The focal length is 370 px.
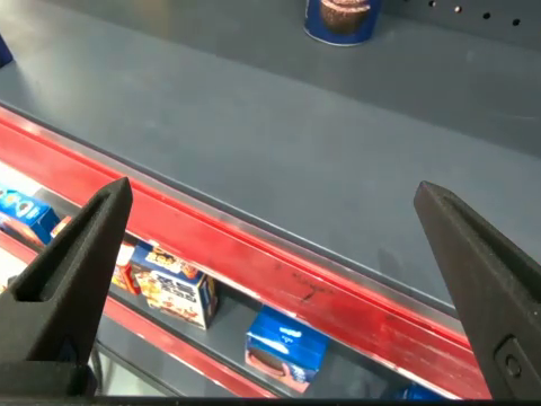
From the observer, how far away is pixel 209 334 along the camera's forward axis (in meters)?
0.448

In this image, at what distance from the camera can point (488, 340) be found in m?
0.090

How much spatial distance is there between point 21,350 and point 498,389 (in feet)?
0.328

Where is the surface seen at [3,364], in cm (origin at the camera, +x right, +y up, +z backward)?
(-4.4, -2.7, -5.8)

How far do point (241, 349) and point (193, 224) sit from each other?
0.264 m

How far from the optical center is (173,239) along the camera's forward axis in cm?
23.5

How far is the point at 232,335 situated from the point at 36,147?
0.303m

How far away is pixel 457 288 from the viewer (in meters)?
0.103

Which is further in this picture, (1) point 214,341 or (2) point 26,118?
(1) point 214,341

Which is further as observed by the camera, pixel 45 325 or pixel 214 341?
pixel 214 341

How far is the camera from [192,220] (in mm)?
223

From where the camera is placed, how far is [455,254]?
0.338 feet

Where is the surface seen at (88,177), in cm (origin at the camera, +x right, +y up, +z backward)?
(-12.4, 1.7, -24.3)

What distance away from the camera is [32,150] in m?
0.253

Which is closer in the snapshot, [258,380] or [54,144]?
[54,144]

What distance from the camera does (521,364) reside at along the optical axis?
0.078 m

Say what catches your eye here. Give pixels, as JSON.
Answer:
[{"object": "grey shelf", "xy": [342, 147]}]
